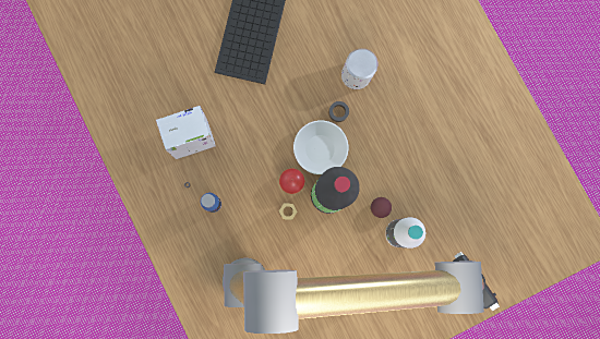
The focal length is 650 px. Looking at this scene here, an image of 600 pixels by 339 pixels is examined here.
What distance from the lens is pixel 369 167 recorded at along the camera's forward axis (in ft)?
5.231

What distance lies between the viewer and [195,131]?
142.1 cm

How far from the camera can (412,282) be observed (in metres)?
1.109

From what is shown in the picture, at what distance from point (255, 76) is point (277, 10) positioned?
17.7 centimetres

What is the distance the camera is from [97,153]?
7.897ft

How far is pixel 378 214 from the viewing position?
5.056 feet

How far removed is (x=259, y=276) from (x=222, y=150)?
2.191ft

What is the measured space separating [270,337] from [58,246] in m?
1.174

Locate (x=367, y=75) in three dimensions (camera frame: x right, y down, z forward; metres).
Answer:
(0.155, -0.217, 1.507)

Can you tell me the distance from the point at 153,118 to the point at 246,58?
0.274m

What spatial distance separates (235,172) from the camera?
1578 mm

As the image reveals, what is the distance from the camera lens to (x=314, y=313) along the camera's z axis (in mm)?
1008

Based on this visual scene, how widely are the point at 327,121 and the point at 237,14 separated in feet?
1.159

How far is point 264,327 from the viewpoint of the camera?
3.116ft

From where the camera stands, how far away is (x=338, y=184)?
1.273 meters

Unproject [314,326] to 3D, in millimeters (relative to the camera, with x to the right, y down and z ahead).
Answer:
(35, 376, 1545)

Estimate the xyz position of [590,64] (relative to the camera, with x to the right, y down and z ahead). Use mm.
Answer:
(1108, -400, 2531)
